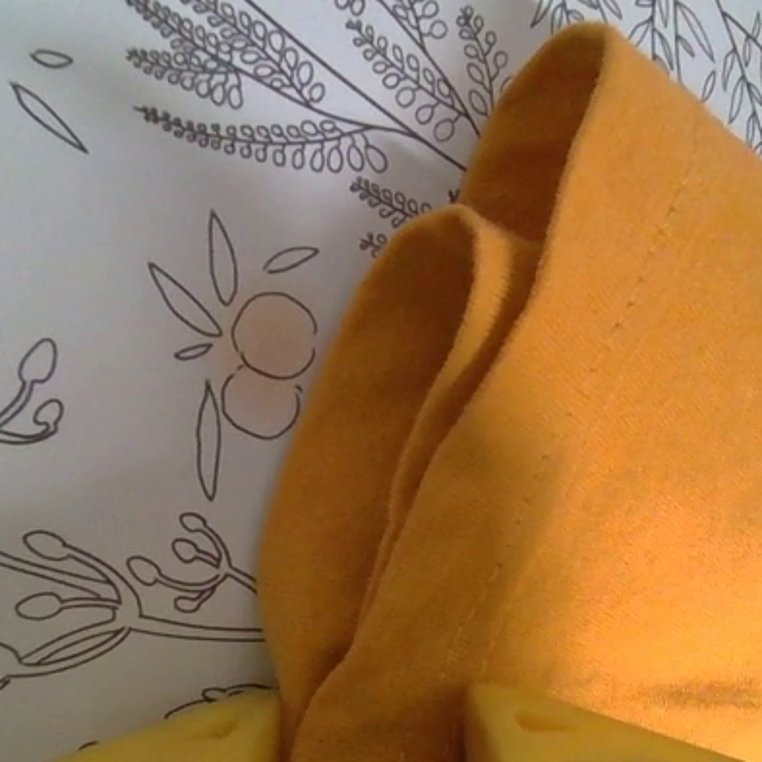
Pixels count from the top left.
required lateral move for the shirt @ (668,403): right
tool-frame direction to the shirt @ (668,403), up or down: up
